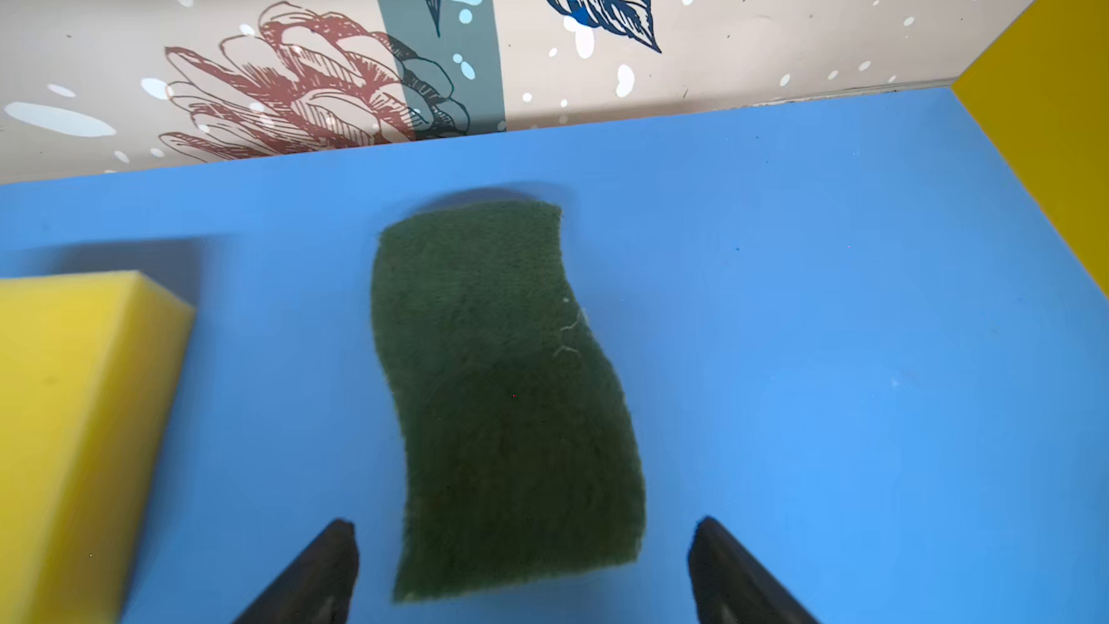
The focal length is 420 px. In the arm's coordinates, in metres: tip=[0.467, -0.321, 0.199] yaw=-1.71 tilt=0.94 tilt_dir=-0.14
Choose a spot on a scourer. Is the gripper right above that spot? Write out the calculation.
Scourer: at (527, 486)
Spot straight below the gripper: (514, 538)
Gap right in the picture ≈ 0.003 m
Gap up in the picture ≈ 0.013 m
Picture right, in the arm's axes = (cos(yaw), sin(yaw)) = (cos(-1.71), sin(-1.71)) = (-0.139, -0.990)
Picture up, in the arm's axes = (-sin(yaw), cos(yaw)) = (0.990, -0.139)
Move = gap right × picture right + gap up × picture up = 0.003 × (-0.139, -0.990) + 0.013 × (0.990, -0.139) = (0.012, -0.005) m
Goal = tip + move = (0.467, -0.321) + (0.012, -0.005) = (0.479, -0.326) m
Length of the move = √(0.012² + (-0.005)²) = 0.013 m
Lined up (within 0.02 m)? 0.013 < 0.02, so yes
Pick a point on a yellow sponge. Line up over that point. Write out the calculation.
Yellow sponge: at (52, 358)
Spot straight below the gripper: (514, 538)
Gap right in the picture ≈ -0.141 m
Gap up in the picture ≈ 0.047 m
Picture right, in the arm's axes = (cos(yaw), sin(yaw)) = (cos(-1.71), sin(-1.71)) = (-0.139, -0.990)
Picture up, in the arm's axes = (-sin(yaw), cos(yaw)) = (0.990, -0.139)
Move = gap right × picture right + gap up × picture up = -0.141 × (-0.139, -0.990) + 0.047 × (0.990, -0.139) = (0.066, 0.133) m
Goal = tip + move = (0.467, -0.321) + (0.066, 0.133) = (0.533, -0.188) m
Length of the move = √(0.066² + 0.133²) = 0.148 m
Already lined up (within 0.02 m)? 0.148 ≥ 0.02, so no
